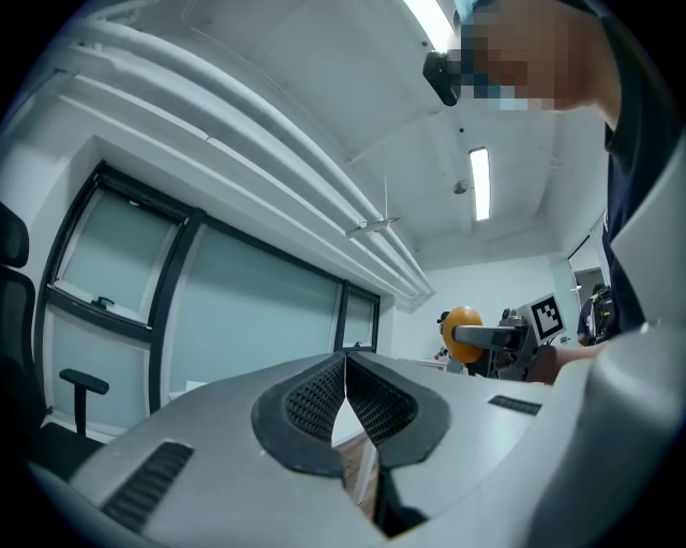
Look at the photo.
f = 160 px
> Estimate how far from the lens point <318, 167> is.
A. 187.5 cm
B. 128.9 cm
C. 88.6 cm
C.
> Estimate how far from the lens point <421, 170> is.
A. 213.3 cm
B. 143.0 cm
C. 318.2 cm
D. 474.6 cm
A.
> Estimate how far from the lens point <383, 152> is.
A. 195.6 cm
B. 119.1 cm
A.
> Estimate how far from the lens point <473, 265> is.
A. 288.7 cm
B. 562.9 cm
A.
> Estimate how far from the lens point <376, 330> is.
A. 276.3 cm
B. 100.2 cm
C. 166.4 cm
A.
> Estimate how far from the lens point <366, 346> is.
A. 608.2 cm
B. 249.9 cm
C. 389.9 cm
B.
